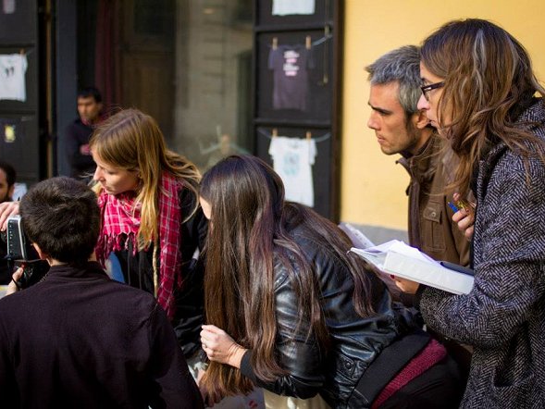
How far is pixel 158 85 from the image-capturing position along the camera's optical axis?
8021 millimetres

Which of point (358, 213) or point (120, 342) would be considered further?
point (358, 213)

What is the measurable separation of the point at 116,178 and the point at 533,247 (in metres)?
2.09

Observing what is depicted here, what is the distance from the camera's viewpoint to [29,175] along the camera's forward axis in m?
8.22

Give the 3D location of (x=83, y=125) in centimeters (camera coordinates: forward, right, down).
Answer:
(757, -166, -69)

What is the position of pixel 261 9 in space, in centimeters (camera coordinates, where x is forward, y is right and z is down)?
(653, -8, -148)

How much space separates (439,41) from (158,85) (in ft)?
19.8

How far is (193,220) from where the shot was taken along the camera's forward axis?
3723 millimetres

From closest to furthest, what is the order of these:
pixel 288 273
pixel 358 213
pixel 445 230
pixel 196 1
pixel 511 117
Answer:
pixel 511 117 < pixel 288 273 < pixel 445 230 < pixel 358 213 < pixel 196 1

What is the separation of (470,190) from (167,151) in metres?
1.79

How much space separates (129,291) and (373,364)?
779 millimetres

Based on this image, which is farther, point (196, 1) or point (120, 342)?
point (196, 1)

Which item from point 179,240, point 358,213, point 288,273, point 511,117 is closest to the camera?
point 511,117

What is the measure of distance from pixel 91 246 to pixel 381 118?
54.7 inches

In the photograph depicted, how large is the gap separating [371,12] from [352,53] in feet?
1.04

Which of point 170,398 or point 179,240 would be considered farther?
point 179,240

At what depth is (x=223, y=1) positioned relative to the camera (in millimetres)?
7385

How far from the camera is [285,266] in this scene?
2637 mm

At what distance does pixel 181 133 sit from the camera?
25.8 feet

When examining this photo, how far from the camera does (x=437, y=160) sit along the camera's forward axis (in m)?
3.23

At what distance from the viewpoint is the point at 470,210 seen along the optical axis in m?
2.46

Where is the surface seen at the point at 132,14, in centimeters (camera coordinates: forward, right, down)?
(809, -131, -179)

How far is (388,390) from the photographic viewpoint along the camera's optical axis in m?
2.57
